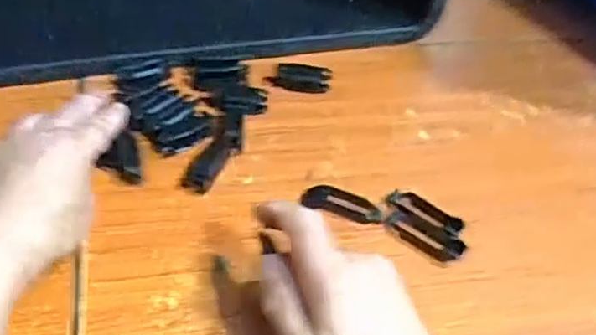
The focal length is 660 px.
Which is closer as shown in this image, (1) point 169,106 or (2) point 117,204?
(2) point 117,204

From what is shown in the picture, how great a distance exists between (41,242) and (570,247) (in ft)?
1.199

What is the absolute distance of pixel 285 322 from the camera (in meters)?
0.339

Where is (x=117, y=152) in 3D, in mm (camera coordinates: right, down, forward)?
(-130, -11, 473)

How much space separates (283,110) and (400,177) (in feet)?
0.353

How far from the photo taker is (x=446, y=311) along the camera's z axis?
0.411m

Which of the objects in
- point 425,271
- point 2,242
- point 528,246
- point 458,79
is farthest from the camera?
point 458,79

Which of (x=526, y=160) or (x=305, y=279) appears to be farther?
(x=526, y=160)

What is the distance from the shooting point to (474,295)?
1.524 feet

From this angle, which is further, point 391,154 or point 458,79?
point 458,79

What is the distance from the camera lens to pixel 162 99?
515 mm

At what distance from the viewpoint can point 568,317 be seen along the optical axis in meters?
0.450

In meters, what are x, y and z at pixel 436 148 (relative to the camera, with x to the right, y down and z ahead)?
(0.110, -0.014, 0.536)

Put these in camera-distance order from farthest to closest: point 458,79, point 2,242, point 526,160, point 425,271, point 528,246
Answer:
point 458,79, point 526,160, point 528,246, point 425,271, point 2,242

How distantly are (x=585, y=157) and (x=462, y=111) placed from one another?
10.3 centimetres

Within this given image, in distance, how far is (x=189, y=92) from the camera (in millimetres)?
526

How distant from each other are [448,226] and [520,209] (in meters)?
0.082

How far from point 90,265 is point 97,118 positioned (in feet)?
0.346

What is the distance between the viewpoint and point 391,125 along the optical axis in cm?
54.8

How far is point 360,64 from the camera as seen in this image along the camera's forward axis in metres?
0.583

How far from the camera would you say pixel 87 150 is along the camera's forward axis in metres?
0.412

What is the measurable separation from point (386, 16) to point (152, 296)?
342 mm

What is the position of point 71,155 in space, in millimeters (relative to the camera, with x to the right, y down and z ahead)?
(-138, -7, 399)
